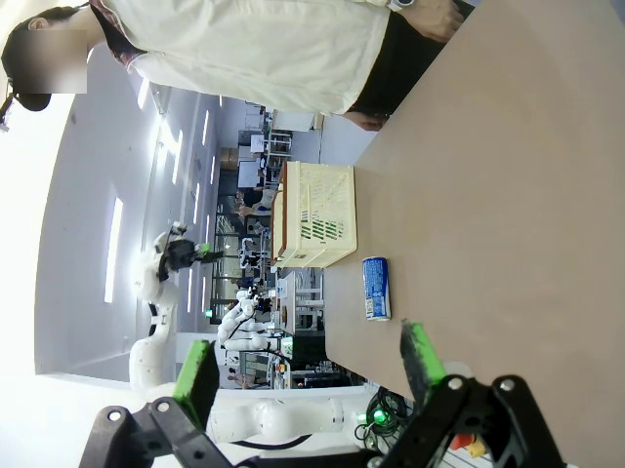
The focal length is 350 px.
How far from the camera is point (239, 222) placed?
16.050 feet

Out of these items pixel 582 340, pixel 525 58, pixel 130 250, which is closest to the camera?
pixel 582 340

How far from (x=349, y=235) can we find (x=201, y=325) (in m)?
4.32

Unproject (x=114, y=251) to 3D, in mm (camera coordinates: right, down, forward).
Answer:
(-1853, 104, 2917)

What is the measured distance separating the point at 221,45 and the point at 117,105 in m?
2.82

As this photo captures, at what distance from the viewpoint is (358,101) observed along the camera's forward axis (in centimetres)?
75.0

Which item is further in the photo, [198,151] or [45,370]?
[198,151]

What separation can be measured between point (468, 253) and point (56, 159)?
2.48 metres

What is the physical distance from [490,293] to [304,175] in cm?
65.2

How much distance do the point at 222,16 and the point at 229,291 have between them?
457.6 centimetres

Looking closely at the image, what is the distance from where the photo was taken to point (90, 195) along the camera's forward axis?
2421mm

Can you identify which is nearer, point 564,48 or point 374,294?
point 564,48

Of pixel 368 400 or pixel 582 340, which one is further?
pixel 368 400

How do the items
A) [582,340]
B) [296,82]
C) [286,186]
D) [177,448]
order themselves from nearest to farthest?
1. [177,448]
2. [582,340]
3. [296,82]
4. [286,186]

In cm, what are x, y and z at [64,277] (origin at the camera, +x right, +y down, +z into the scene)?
(-177.9, 26.9, 206.2)

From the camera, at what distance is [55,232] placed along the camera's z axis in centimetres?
193.1

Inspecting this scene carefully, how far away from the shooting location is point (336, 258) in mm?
1091

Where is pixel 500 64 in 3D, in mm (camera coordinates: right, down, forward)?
(253, -237, 383)

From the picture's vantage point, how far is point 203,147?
475.4 cm

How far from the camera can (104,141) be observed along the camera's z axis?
2581 millimetres

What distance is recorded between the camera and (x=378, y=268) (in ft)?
2.41

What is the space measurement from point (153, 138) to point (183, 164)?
85.4 cm

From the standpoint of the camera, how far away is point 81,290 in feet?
7.54
